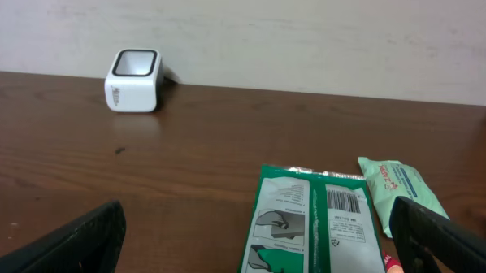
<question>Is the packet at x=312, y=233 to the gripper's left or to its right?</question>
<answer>right</answer>
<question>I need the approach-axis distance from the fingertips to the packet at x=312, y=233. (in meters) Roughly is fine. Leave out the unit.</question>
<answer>0.13</answer>
